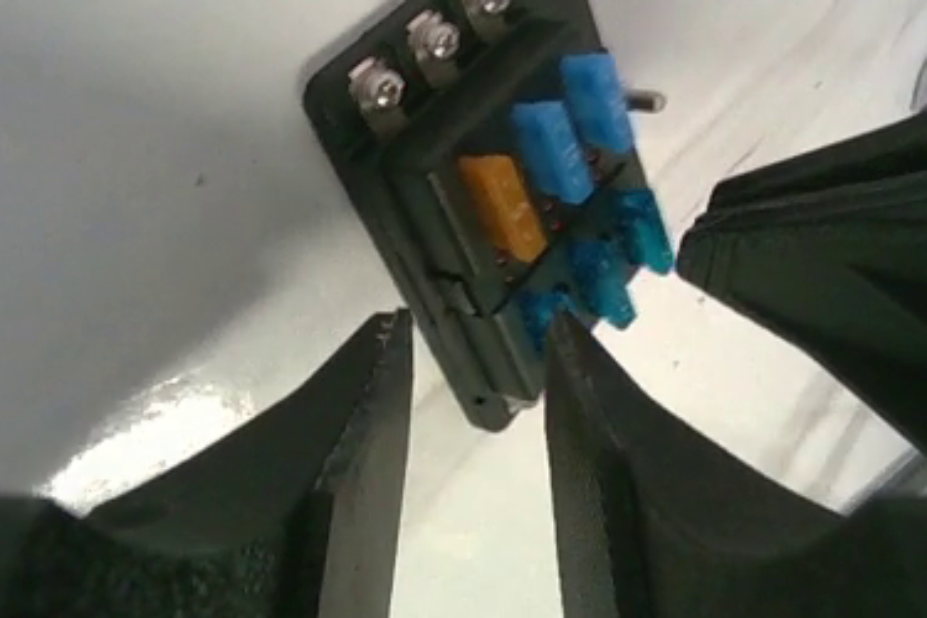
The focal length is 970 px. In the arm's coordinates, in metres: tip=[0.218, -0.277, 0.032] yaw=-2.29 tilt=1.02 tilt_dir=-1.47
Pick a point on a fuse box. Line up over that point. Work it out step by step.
Fuse box: pixel (468, 117)
Going straight down, the gripper lands at: (324, 289)
Error right in the picture ≈ 0.017 m
Error up in the picture ≈ 0.029 m
Picture right, in the arm's axes = (cos(yaw), sin(yaw)) = (cos(-2.29), sin(-2.29)) = (-0.659, -0.752)
Picture up, in the arm's axes = (-sin(yaw), cos(yaw)) = (0.752, -0.659)
Move = error right × picture right + error up × picture up = 0.017 × (-0.659, -0.752) + 0.029 × (0.752, -0.659) = (0.011, -0.032) m
Goal = tip + move = (0.218, -0.277) + (0.011, -0.032) = (0.229, -0.309) m
Length of the move = √(0.011² + (-0.032)²) = 0.034 m
Lined up before moving (within 0.02 m)? 0.034 ≥ 0.02, so no
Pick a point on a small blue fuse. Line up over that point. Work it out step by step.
Small blue fuse: pixel (643, 238)
Going straight down, the gripper lands at: (324, 289)
Error right in the picture ≈ 0.057 m
Error up in the picture ≈ 0.003 m
Picture right, in the arm's axes = (cos(yaw), sin(yaw)) = (cos(-2.29), sin(-2.29)) = (-0.659, -0.752)
Picture up, in the arm's axes = (-sin(yaw), cos(yaw)) = (0.752, -0.659)
Move = error right × picture right + error up × picture up = 0.057 × (-0.659, -0.752) + 0.003 × (0.752, -0.659) = (-0.035, -0.045) m
Goal = tip + move = (0.218, -0.277) + (-0.035, -0.045) = (0.183, -0.322) m
Length of the move = √((-0.035)² + (-0.045)²) = 0.057 m
Lined up before moving (within 0.02 m)? 0.057 ≥ 0.02, so no
